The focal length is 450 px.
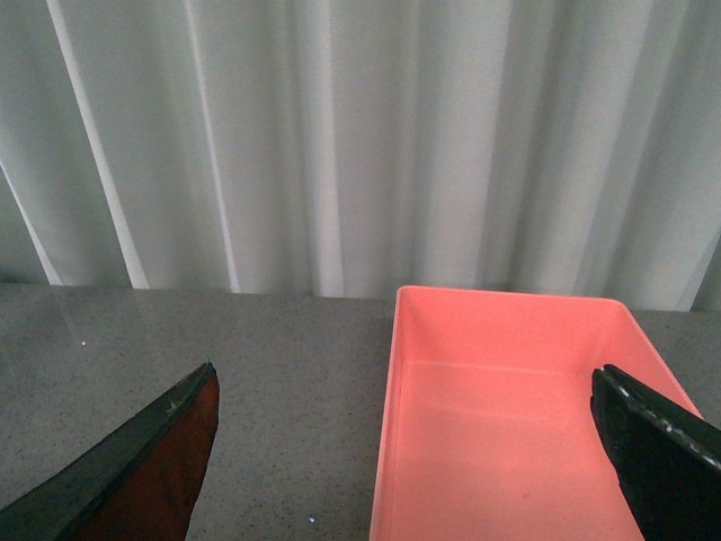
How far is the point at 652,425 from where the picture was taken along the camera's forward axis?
0.267 ft

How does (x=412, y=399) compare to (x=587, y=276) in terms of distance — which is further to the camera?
(x=587, y=276)

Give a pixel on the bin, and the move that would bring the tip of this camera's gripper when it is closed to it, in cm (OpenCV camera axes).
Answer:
(506, 428), offset (14.1, 13.4, 35.7)

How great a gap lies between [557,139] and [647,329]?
287mm

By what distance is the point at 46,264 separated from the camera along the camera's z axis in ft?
2.304

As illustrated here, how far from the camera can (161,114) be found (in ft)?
1.992

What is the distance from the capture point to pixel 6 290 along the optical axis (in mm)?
711

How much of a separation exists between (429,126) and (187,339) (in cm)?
42.3

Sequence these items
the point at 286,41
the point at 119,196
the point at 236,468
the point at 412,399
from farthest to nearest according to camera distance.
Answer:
the point at 119,196, the point at 286,41, the point at 412,399, the point at 236,468

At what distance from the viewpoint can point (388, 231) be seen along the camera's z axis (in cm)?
66.0

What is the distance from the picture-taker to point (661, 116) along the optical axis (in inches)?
21.57

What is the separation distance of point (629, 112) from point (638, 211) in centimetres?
15.0

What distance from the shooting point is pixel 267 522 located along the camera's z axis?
0.375 meters

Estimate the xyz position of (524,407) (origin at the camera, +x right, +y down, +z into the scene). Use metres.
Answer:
(0.177, 0.142, 0.482)

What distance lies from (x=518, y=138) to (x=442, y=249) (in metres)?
0.180

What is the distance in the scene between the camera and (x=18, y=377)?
0.537 metres

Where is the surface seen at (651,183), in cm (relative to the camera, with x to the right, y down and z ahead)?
(38.8, -12.4, 59.3)

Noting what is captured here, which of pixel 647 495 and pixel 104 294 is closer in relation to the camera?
pixel 647 495
